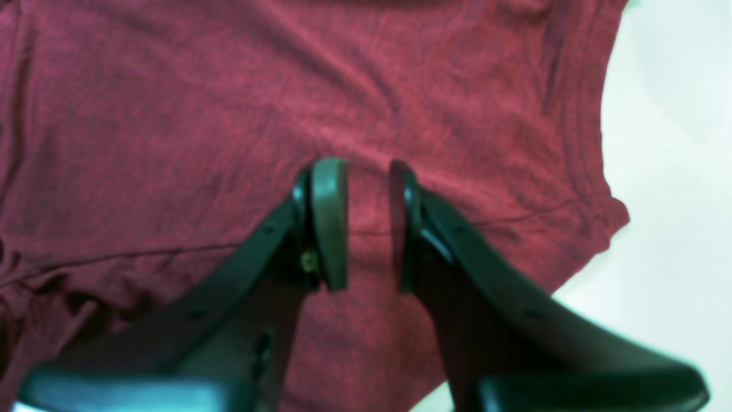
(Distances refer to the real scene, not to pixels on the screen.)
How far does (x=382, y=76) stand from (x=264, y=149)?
0.075 metres

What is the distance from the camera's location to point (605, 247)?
165 mm

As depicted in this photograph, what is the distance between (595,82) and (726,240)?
118 millimetres

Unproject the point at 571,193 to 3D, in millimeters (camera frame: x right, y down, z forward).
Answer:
(111, -7, 170)

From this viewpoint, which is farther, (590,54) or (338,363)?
(590,54)

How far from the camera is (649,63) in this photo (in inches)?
7.72

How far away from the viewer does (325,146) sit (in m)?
0.154

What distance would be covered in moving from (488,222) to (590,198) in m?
0.062

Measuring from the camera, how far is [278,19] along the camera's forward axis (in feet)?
0.546

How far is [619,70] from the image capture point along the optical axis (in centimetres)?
19.1

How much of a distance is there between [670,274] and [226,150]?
241 millimetres

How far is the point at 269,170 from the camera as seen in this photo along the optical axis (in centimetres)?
14.8

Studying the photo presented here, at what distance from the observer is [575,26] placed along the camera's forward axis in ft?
0.622

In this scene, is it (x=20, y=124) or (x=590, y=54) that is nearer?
(x=20, y=124)

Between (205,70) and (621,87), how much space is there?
0.241m

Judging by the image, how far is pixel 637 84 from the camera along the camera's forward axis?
0.191 m

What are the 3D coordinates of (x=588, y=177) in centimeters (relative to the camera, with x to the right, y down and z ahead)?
(12.2, -1.6, 17.1)

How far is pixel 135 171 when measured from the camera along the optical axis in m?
0.150

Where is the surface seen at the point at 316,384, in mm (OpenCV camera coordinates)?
(-22, 79, 139)

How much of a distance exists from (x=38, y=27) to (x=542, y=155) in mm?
266
